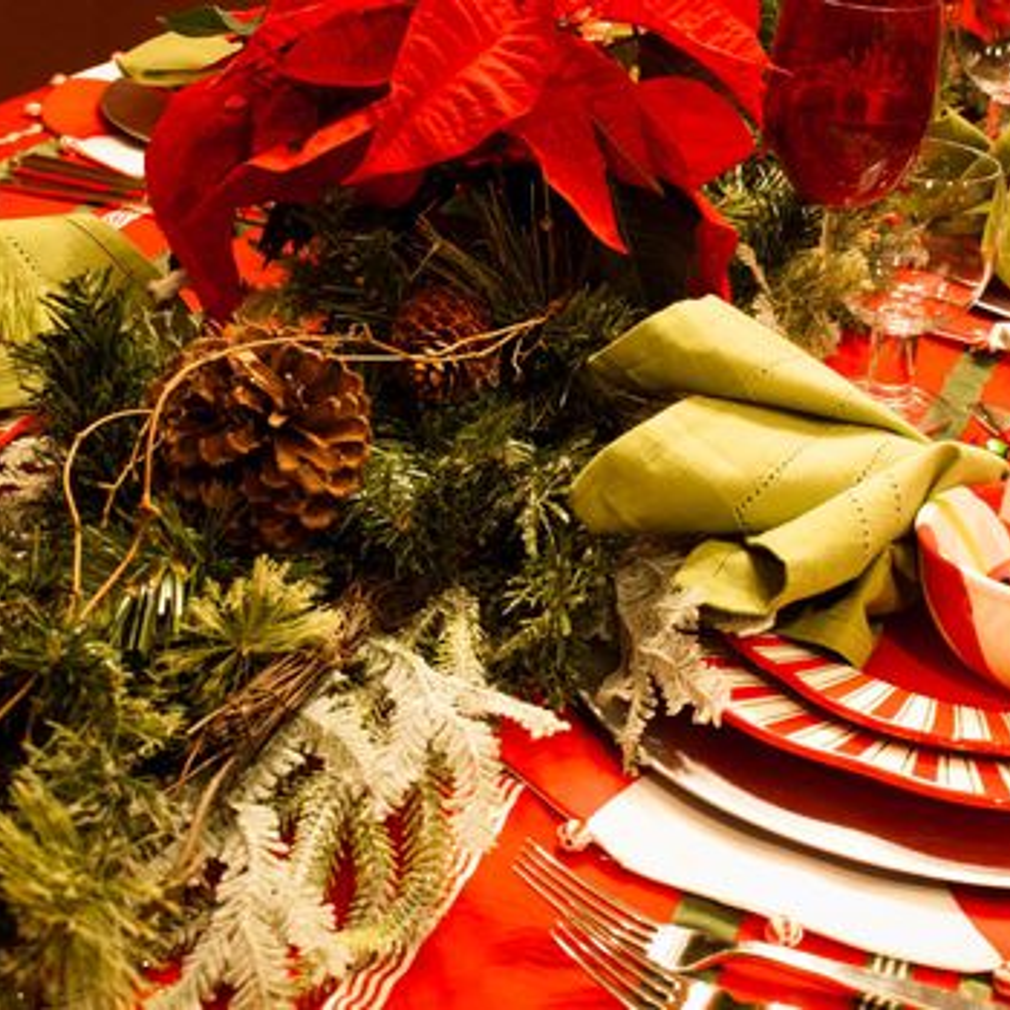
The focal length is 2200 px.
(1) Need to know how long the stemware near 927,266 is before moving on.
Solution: Around 16.4 centimeters, longest side.
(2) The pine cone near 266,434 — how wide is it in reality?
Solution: Best guess: 10.0 centimeters.
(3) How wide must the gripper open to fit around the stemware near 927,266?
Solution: I'd put it at 9.4 centimeters.
